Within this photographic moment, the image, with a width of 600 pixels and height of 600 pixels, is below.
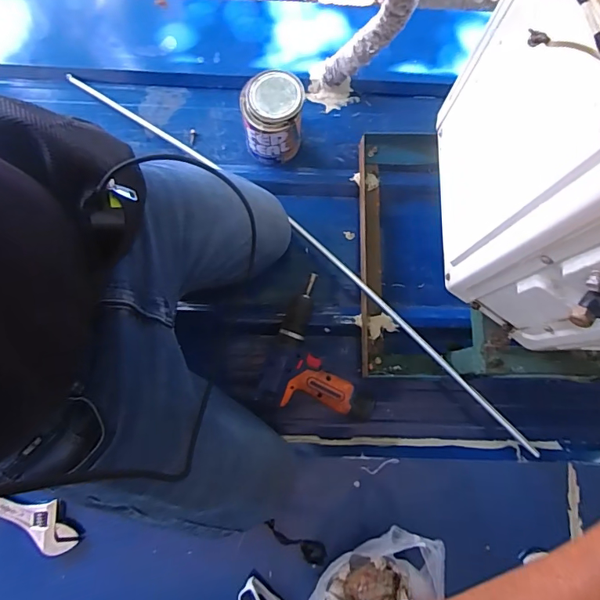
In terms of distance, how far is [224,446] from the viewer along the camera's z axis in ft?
1.773

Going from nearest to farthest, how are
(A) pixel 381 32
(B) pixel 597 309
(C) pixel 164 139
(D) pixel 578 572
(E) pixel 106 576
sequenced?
(D) pixel 578 572, (B) pixel 597 309, (A) pixel 381 32, (E) pixel 106 576, (C) pixel 164 139

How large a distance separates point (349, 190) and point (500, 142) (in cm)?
30.4

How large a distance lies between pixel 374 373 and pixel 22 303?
23.09 inches

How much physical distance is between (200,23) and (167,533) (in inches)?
38.11

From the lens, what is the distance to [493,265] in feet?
1.602

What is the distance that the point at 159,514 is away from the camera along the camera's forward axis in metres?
0.535

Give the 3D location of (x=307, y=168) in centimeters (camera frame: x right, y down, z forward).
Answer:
(1.5, -25.8, 87.2)

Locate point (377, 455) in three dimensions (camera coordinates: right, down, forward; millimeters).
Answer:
(132, 265, 761)

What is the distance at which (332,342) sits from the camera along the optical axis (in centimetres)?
80.6

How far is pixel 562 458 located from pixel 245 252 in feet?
2.128

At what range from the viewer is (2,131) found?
0.433 m

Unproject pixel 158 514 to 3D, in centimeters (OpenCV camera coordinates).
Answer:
(-17.0, 25.7, 53.5)

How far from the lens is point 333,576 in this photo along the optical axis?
674 millimetres

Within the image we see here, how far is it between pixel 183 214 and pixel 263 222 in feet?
0.479

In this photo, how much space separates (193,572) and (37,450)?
39.8cm

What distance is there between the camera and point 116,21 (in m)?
0.924

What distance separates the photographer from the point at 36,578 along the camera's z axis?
27.44 inches

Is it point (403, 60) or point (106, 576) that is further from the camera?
point (403, 60)

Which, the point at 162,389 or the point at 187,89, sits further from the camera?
the point at 187,89

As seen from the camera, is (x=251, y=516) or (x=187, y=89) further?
(x=187, y=89)

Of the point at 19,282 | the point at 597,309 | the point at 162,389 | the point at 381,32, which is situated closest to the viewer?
the point at 19,282

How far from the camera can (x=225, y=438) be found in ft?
1.807
